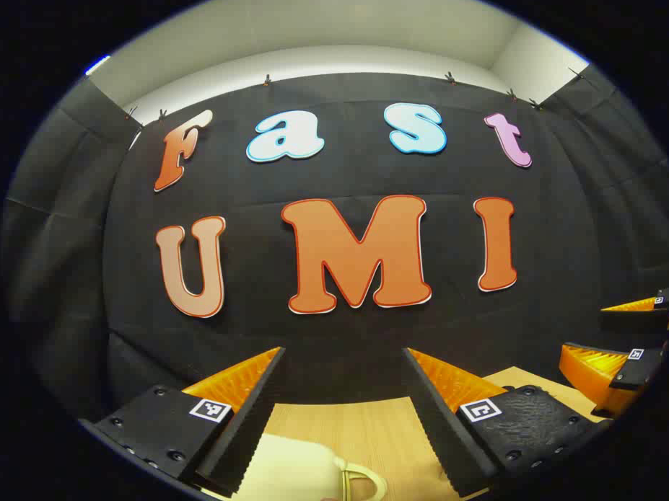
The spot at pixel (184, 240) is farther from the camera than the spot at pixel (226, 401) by 0.561 meters.
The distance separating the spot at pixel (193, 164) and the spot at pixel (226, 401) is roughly 0.852 meters.
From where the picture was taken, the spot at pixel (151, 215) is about 0.637 meters away.
